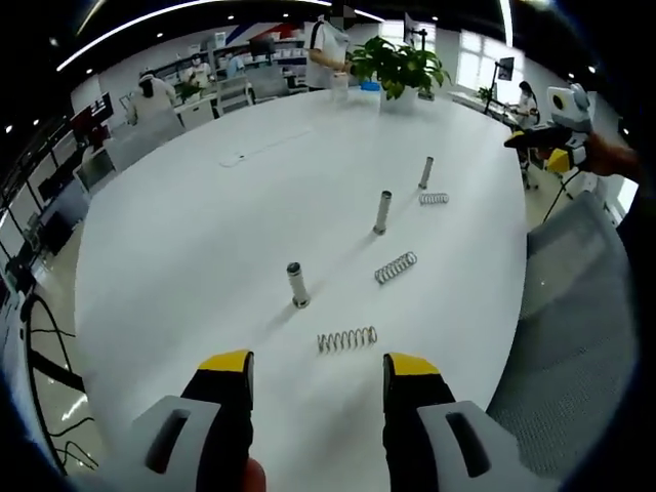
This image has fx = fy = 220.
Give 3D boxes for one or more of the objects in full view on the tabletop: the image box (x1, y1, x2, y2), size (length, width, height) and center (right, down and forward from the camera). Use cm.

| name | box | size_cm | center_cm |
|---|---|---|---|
| metal pin | [287, 262, 311, 309] | [1.4, 1.0, 5.8] | [-2.5, 3.8, 18.7] |

